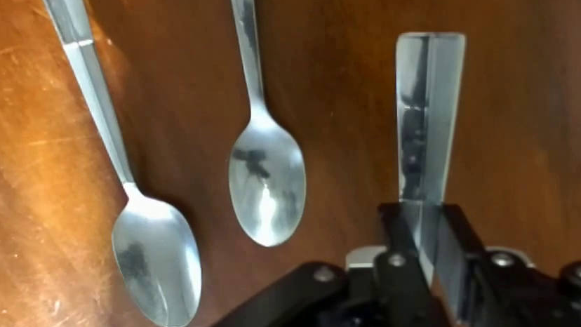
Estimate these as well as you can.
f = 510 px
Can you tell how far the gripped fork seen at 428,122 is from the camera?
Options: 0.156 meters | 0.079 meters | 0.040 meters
0.156 meters
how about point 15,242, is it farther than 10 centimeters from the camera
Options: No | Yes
Yes
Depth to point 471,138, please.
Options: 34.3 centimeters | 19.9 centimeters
19.9 centimeters
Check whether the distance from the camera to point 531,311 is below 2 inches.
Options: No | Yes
No
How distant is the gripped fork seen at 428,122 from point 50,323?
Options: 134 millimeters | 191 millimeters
191 millimeters
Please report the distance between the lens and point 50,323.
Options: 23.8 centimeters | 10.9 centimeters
23.8 centimeters
